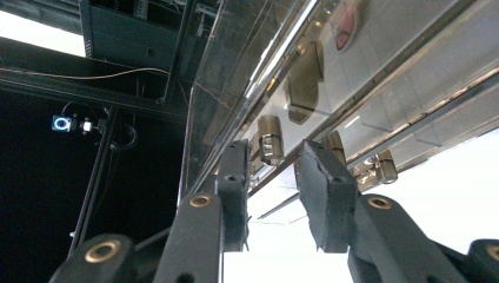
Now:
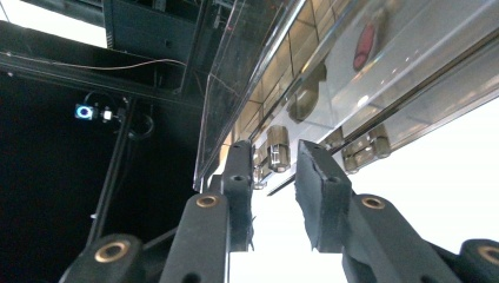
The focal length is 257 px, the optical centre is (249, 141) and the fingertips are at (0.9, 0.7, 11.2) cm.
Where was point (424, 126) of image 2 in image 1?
[432, 148]
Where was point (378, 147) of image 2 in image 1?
[383, 171]
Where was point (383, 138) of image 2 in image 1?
[388, 161]
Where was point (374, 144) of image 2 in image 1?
[379, 168]
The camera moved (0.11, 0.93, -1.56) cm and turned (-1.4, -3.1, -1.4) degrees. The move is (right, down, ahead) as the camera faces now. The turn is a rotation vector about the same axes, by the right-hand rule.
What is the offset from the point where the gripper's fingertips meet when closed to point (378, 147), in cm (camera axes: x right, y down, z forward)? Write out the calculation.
Same point in image 1: (383, 171)
Lens distortion: small
Corrected for the turn = (383, 171) rotated by (1.4, 3.1, 1.4) degrees = (400, 169)
Disparity in x = 400 - 378 = 22 px
Pixels from centre = 400 - 249 = 151 px
Depth = (focal length * move right - pixels from centre * move ahead) / disparity = (257 * 0.11 - 151 * (-1.56)) / 22 = (28.27 - (-235.56)) / 22 = 263.83 / 22 = 12.0 cm
Right of the camera = (x - centre x) * depth / focal length = (378 - 249) * 12.0 / 257 = 6.0 cm
Down from the camera = (y - centre y) * depth / focal length = (147 - 141) * 12.0 / 257 = 0.3 cm
Offset = (right, down, depth) - fingertips = (6.0, 0.3, 12.0) - (0.9, 0.7, 11.2) = (5.1, -0.4, 0.8) cm
Would the fingertips close on that exact spot? no
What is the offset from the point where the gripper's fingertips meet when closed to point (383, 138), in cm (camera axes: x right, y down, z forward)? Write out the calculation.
Same point in image 1: (388, 161)
Lens distortion: small
Corrected for the turn = (388, 161) rotated by (1.4, 3.1, 1.4) degrees = (406, 159)
Disparity in x = 406 - 383 = 23 px
Pixels from centre = 406 - 249 = 157 px
Depth = (focal length * move right - pixels from centre * move ahead) / disparity = (257 * 0.11 - 157 * (-1.56)) / 23 = (28.27 - (-244.92)) / 23 = 273.19 / 23 = 11.9 cm
Right of the camera = (x - centre x) * depth / focal length = (383 - 249) * 11.9 / 257 = 6.2 cm
Down from the camera = (y - centre y) * depth / focal length = (138 - 141) * 11.9 / 257 = -0.1 cm
Offset = (right, down, depth) - fingertips = (6.2, -0.1, 11.9) - (0.9, 0.7, 11.2) = (5.3, -0.8, 0.7) cm
Would the fingertips close on that exact spot? no
